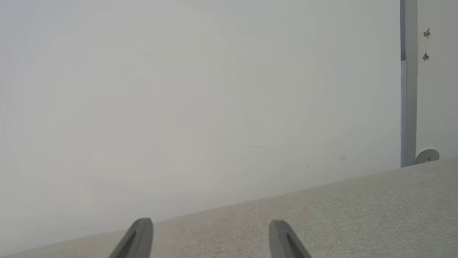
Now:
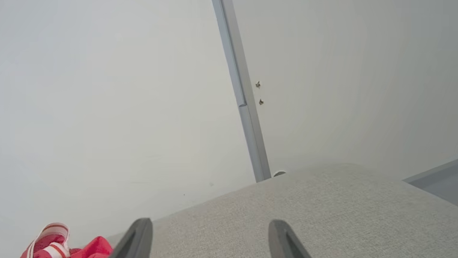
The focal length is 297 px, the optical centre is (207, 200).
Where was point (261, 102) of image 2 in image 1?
[426, 57]
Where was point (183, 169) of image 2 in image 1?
[313, 139]
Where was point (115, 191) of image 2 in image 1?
[233, 160]
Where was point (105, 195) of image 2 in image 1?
[222, 164]
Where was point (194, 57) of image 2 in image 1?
out of view
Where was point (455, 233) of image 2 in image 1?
out of view
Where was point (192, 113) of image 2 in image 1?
[334, 71]
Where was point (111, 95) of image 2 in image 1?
[242, 50]
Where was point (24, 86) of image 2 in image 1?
[151, 42]
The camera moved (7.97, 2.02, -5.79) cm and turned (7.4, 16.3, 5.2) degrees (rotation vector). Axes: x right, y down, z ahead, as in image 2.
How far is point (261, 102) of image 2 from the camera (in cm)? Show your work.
Same point in image 1: (426, 57)
Lens distortion: too large to triangulate
Depth by eye: about 68.5 cm
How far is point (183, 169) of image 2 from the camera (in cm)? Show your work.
Same point in image 1: (313, 139)
Lens distortion: small
With the camera's turn undone = (313, 139) rotated by (-7.4, -16.3, -5.2) degrees = (220, 176)
Parallax in x = 220 - 183 = 37 px
Pixels from centre = 220 - 207 = 13 px
Depth = (focal length * move right - pixels from centre * move ahead) / parallax = (297 * 7.97 - 13 * (-5.79)) / 37 = (2367.09 - (-75.27)) / 37 = 2442.36 / 37 = 66.0 cm
